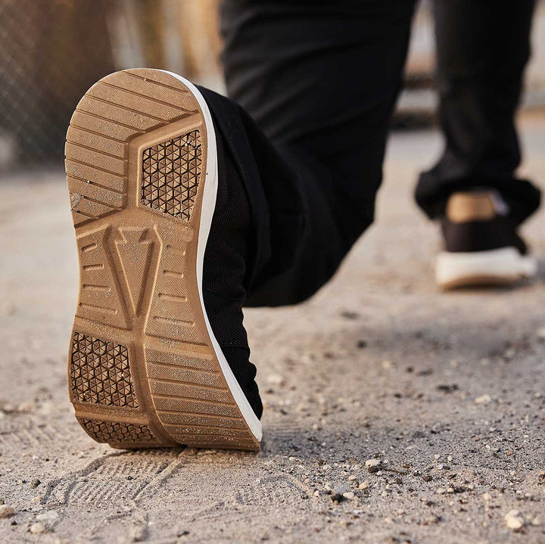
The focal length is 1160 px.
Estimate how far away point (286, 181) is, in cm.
75.1
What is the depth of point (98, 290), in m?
0.688
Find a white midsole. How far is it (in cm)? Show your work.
Pixel: (201, 249)
Edge pixels: (186, 79), (259, 439)
Size in the image = √((259 - 186)² + (439 - 79)²) = 367 px
Real size ≈ 21.5 cm
Depth = focal length · real size / size in the image = 1160 · 21.5 / 367 = 68.0 cm
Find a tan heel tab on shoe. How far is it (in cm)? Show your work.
Pixel: (470, 207)
Edge pixels: (446, 209), (493, 205)
Size in the image = √((493 - 446)² + (209 - 205)²) = 47 px
Real size ≈ 4.8 cm
Depth = focal length · real size / size in the image = 1160 · 4.8 / 47 = 118.5 cm
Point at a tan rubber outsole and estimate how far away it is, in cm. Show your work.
Pixel: (144, 272)
Edge pixels: (126, 72), (157, 444)
Size in the image = √((157 - 126)² + (444 - 72)²) = 373 px
Real size ≈ 21.9 cm
Depth = focal length · real size / size in the image = 1160 · 21.9 / 373 = 68.1 cm
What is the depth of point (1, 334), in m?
1.103
